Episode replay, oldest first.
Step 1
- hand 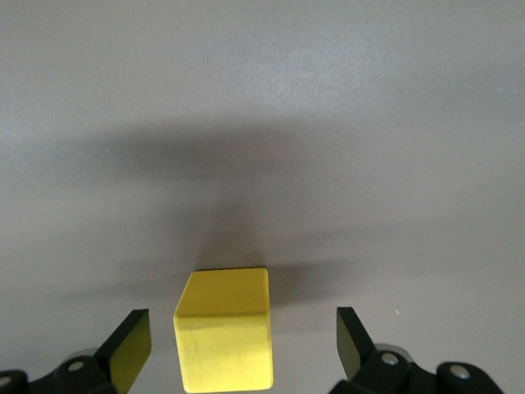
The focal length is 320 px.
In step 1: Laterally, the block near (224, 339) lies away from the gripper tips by 10 millimetres left.
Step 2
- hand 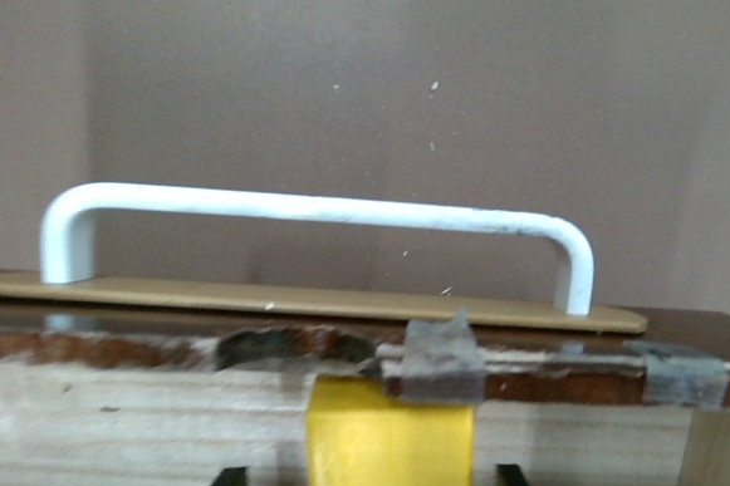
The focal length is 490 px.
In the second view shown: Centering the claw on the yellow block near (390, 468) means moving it 6 millimetres right and 19 millimetres up.
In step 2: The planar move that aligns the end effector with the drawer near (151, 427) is 85 millimetres left and 10 millimetres up.
